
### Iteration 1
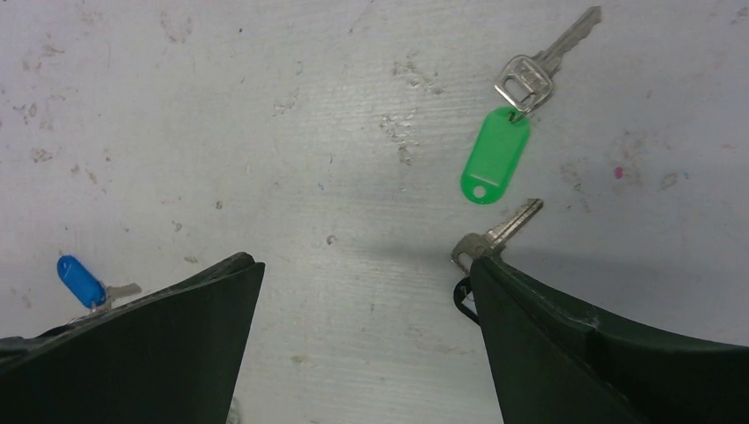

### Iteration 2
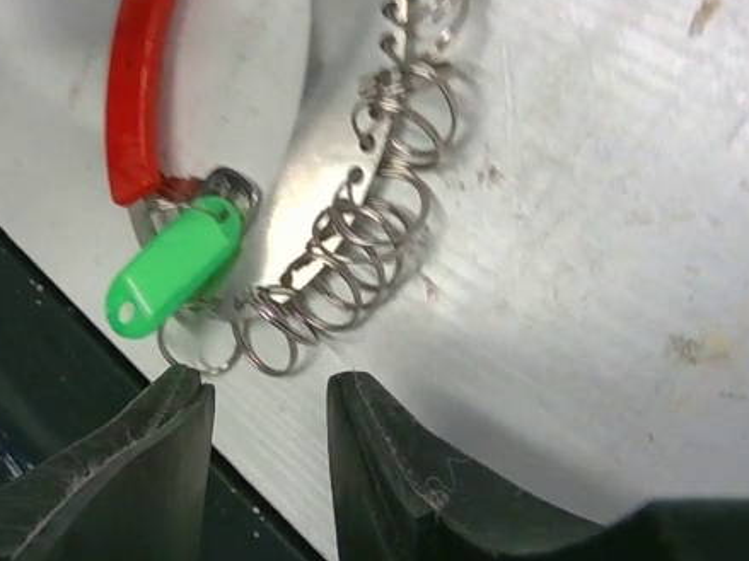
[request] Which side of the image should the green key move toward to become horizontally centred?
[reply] right
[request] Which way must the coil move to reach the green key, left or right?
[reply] left
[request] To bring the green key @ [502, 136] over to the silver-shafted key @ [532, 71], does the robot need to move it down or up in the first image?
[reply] up
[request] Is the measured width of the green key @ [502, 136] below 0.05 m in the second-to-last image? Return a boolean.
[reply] true
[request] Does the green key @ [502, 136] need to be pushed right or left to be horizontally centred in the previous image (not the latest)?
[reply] left
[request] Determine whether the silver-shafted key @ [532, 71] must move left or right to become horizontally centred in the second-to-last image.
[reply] left
